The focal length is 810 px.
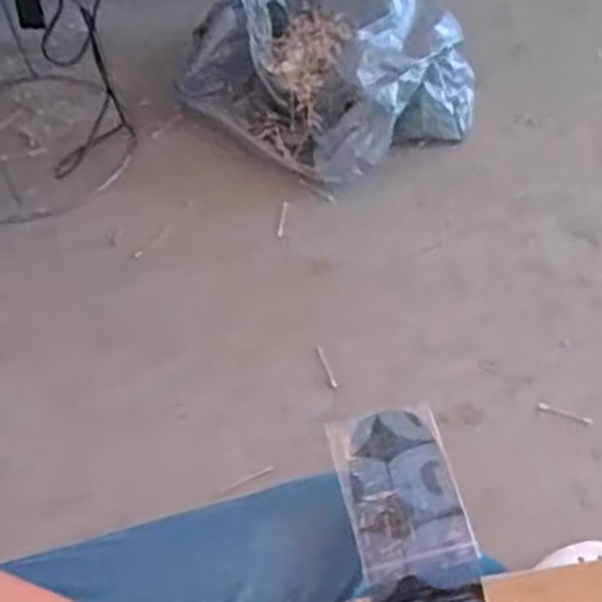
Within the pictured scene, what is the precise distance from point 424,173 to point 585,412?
50.3 centimetres

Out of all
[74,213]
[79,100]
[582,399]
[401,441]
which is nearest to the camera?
[401,441]

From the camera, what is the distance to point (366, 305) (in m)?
1.217

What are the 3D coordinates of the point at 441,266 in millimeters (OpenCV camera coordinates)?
(218, -52, 1253)

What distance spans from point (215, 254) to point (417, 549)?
0.881 m

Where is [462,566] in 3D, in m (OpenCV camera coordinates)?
(0.089, 0.147, 0.432)

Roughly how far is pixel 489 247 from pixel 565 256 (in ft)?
0.384

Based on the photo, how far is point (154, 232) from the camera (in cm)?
128.6

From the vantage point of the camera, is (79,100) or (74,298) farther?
(79,100)

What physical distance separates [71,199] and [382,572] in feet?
3.455

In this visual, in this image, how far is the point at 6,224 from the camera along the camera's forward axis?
1.304 metres

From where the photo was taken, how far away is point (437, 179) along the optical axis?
1.356 m

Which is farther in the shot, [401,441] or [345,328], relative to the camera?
[345,328]

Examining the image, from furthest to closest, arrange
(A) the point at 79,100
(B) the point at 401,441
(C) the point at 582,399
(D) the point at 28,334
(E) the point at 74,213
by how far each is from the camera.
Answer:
(A) the point at 79,100
(E) the point at 74,213
(D) the point at 28,334
(C) the point at 582,399
(B) the point at 401,441

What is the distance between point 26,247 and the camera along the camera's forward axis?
128.4cm

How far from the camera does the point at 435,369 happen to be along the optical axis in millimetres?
1118

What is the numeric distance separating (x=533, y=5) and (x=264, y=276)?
841 millimetres

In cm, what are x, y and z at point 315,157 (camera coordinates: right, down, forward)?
(2.5, -22.4, 133.0)

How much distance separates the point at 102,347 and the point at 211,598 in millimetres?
772

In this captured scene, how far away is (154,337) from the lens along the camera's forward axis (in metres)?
1.175

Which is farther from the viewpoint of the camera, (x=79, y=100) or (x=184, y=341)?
(x=79, y=100)

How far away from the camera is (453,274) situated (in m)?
1.239

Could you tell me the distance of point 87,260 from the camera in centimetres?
125.6
